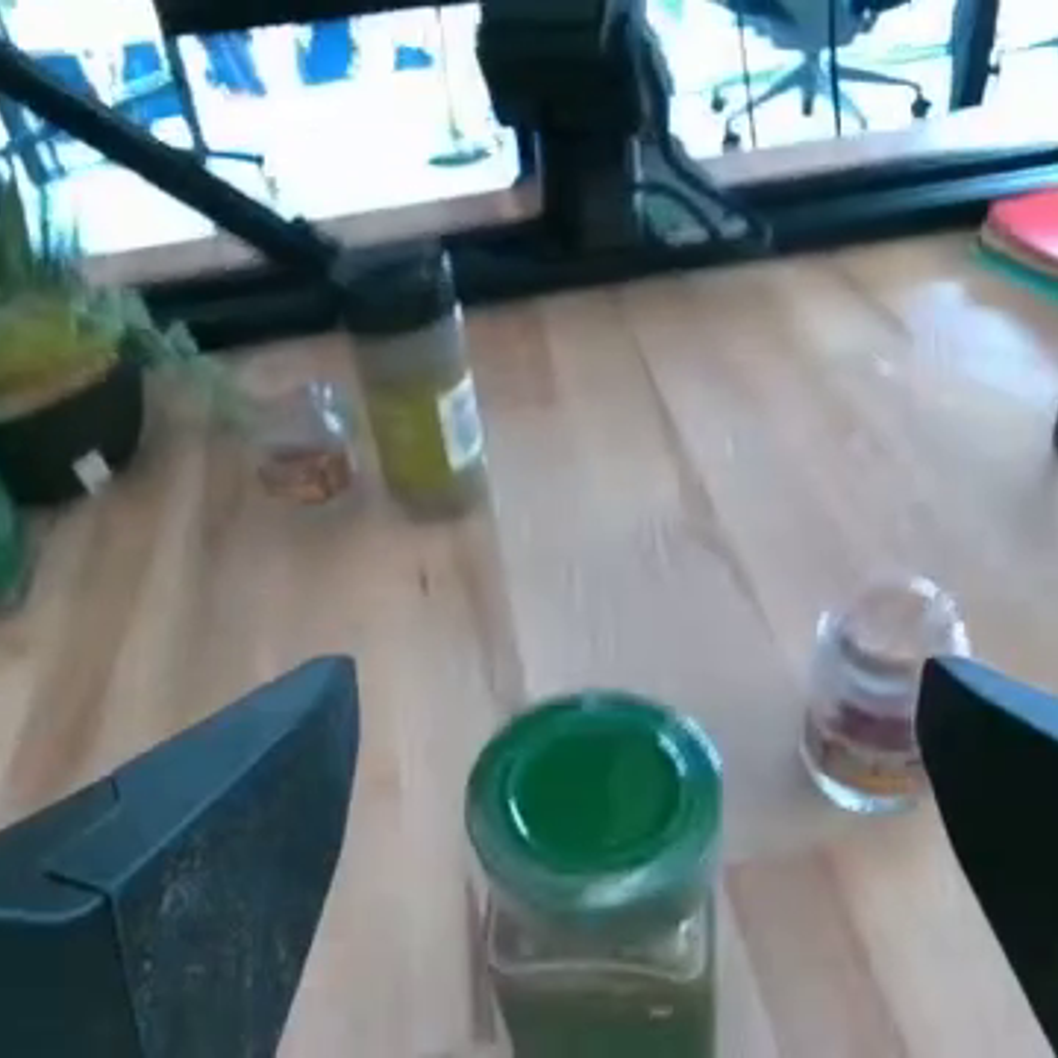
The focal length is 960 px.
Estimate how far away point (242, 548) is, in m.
0.394
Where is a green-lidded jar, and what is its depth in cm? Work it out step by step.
Position in the image: (598, 780)
Opposite edges: (486, 874), (712, 874)
Size in the image = 712 - 486 = 226 px
Actual size ≈ 3.7 cm
Distance = focal length · actual size / size in the image = 960 · 3.7 / 226 = 15.7 cm
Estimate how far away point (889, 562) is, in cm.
35.1
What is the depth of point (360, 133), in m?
3.243
